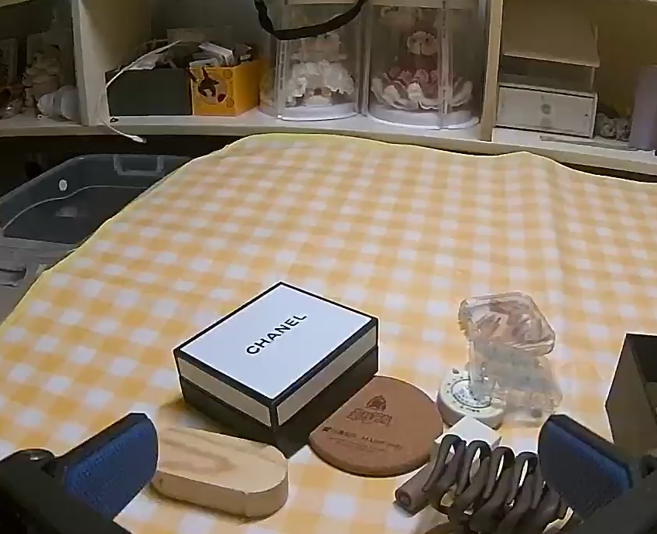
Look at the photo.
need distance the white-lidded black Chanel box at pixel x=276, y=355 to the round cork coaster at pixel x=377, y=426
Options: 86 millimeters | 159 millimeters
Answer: 86 millimeters
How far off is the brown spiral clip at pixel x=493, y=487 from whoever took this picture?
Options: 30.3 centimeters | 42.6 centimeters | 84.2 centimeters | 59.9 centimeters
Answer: 30.3 centimeters
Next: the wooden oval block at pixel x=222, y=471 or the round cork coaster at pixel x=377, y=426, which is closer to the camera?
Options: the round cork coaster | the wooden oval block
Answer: the wooden oval block
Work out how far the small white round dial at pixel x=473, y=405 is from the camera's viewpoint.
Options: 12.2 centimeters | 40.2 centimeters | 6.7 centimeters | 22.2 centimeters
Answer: 40.2 centimeters
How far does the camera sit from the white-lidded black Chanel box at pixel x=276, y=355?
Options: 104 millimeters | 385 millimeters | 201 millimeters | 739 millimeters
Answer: 385 millimeters
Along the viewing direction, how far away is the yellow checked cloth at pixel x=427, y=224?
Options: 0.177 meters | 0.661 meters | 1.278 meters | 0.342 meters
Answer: 0.661 meters
